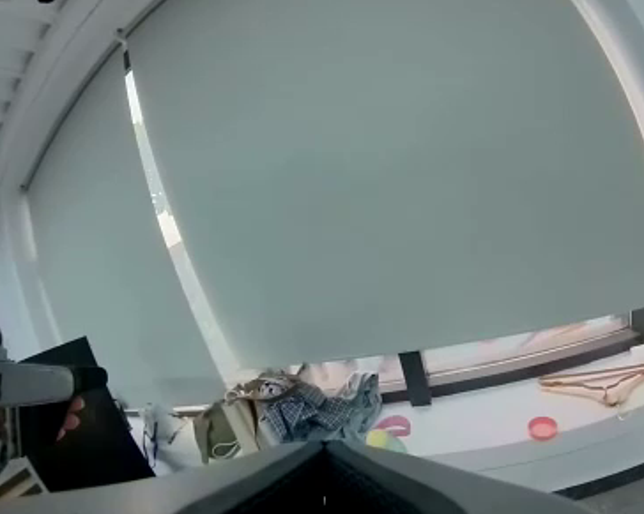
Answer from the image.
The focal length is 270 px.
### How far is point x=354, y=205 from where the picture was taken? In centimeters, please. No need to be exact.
83

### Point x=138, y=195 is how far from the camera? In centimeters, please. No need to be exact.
115

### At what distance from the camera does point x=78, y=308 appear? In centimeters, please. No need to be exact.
148

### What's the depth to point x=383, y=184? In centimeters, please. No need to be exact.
80

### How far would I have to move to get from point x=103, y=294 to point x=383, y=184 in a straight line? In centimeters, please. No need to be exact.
163

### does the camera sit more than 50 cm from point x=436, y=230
Yes

